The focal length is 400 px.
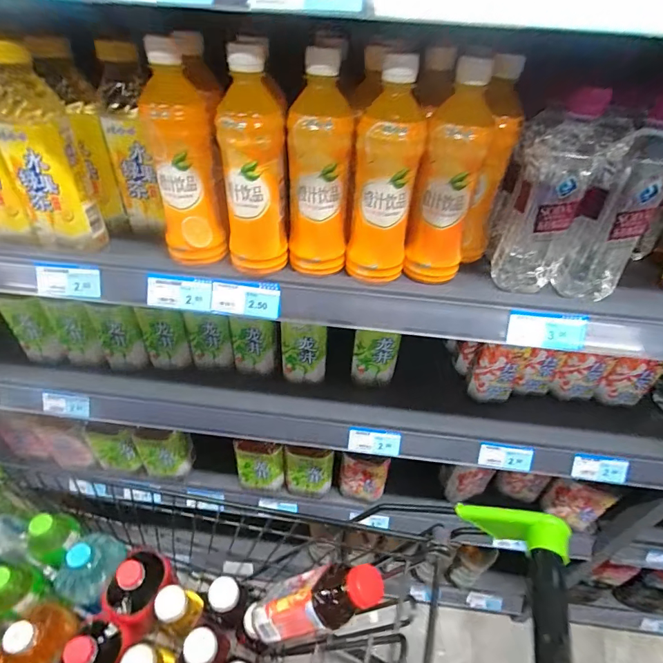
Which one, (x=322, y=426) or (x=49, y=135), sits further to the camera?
(x=322, y=426)

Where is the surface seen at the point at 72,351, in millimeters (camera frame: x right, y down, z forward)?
(-422, 32, 648)

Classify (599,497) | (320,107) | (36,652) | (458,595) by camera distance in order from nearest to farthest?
(320,107), (36,652), (599,497), (458,595)

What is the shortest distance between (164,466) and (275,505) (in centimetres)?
23.1

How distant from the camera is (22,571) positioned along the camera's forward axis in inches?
22.26

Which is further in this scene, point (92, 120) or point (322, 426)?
point (322, 426)

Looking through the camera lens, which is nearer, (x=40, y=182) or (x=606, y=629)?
(x=40, y=182)

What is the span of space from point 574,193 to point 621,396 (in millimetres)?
418

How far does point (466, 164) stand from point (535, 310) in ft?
0.58

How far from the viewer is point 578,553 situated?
78.8 cm

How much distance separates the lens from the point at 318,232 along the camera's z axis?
16.70 inches

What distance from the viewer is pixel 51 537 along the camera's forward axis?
0.59 metres

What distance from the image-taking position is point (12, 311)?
23.42 inches

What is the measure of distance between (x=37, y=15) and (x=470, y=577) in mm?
1234

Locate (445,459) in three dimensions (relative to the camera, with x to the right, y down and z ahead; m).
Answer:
(0.173, 0.194, 0.604)

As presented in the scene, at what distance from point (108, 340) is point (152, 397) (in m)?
0.11

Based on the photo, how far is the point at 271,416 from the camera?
2.019 ft

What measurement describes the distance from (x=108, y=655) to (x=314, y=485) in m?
0.38

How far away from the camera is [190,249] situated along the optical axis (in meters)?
0.45

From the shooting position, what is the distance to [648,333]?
1.408ft

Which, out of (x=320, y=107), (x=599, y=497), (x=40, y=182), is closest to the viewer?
(x=320, y=107)

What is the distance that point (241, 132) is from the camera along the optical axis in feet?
1.17

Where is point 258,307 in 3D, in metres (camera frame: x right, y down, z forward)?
(-0.083, -0.027, 0.452)
